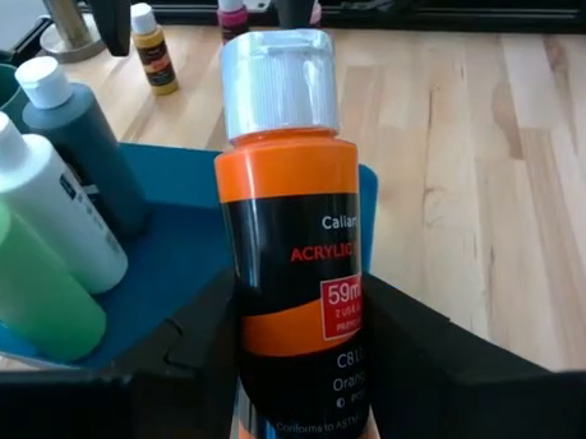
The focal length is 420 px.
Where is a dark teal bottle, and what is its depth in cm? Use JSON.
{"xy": [63, 115], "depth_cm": 26.9}
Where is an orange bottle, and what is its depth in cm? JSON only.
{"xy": [289, 169], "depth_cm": 8.1}
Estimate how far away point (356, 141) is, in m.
0.419
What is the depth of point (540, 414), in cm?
4.2
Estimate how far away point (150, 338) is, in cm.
6.8
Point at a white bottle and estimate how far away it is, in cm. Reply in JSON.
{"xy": [19, 172], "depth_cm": 23.8}
